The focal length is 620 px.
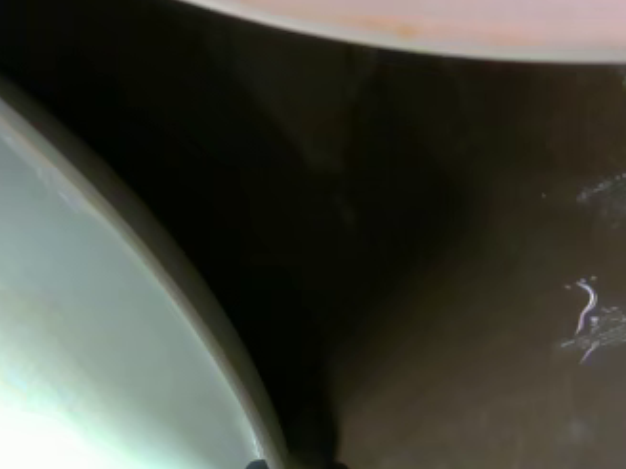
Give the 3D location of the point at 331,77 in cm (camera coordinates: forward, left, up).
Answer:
(7.2, -0.2, 1.8)

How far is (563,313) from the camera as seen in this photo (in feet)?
0.251

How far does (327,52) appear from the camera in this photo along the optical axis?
2.78 inches

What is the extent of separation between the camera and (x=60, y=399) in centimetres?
11.0

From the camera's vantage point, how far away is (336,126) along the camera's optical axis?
74mm

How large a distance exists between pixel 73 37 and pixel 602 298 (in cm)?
7.3

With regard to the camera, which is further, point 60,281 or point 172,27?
point 60,281

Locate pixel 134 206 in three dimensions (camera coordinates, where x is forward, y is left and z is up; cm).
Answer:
(8.8, 2.5, 0.4)

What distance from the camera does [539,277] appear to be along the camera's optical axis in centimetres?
7.5

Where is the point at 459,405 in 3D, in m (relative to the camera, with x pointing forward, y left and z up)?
(0.088, -0.021, -0.024)

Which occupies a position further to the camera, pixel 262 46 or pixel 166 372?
pixel 166 372

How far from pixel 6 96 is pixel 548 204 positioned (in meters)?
0.073

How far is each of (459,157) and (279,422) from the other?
52 millimetres

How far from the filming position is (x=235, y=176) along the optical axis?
8.2cm

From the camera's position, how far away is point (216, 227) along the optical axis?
3.39 inches

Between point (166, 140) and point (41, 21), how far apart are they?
0.022 metres

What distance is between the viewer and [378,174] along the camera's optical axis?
2.98 inches

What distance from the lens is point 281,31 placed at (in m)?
0.071

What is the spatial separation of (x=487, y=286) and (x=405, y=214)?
0.014 m

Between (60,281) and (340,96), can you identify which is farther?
(60,281)

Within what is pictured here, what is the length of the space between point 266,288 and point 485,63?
0.138 ft
